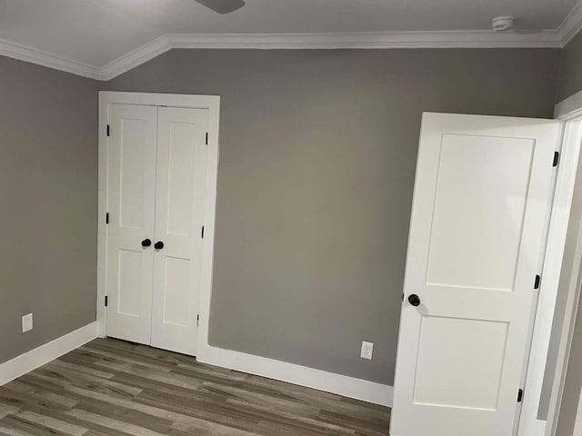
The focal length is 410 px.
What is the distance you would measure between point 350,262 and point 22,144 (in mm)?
2397

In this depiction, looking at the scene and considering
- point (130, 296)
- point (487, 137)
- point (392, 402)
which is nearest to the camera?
point (487, 137)

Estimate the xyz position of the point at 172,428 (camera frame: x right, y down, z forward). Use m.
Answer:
(-0.73, 1.30, 2.53)

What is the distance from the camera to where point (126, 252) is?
11.5ft

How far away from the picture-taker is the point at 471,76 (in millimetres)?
2547

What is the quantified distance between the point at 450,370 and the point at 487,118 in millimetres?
1493

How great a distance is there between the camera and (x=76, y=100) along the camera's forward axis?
3.19m

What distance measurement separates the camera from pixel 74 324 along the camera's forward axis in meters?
3.40

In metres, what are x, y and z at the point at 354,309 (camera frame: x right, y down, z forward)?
(0.45, 0.65, 2.92)

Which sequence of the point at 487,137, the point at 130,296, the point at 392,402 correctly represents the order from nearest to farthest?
the point at 487,137
the point at 392,402
the point at 130,296

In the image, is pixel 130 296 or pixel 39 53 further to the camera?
pixel 130 296

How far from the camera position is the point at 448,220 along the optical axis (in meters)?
2.38

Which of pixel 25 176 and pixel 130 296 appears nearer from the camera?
pixel 25 176

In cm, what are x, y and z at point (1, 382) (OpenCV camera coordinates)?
(-199, 113, 281)

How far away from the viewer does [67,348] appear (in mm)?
3348

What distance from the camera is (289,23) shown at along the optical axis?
2.56 m

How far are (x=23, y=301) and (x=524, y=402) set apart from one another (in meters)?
3.40

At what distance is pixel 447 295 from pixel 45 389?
275 centimetres

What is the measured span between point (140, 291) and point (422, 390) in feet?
7.71

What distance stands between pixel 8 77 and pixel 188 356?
94.9 inches

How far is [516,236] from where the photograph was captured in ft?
7.66

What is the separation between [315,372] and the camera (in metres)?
3.06

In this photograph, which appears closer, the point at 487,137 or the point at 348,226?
the point at 487,137
